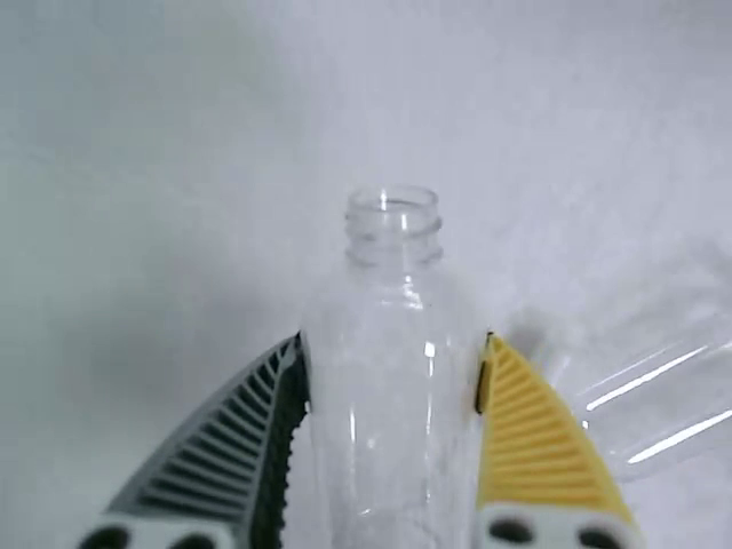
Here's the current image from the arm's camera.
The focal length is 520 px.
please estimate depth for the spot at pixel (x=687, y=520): Close to 22.6 cm.
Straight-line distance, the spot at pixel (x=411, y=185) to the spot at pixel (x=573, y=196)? Roughly 6.5 cm in a straight line.
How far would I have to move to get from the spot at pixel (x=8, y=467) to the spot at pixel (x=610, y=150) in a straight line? It's about 30.4 cm.
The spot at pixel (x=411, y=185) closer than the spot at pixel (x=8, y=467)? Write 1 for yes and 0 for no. 1
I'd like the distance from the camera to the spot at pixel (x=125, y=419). Around 23.6 cm.
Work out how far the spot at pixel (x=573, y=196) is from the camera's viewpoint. Roughly 20.8 cm from the viewpoint.
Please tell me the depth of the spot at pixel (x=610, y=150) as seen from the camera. It's roughly 20.4 cm from the lens.
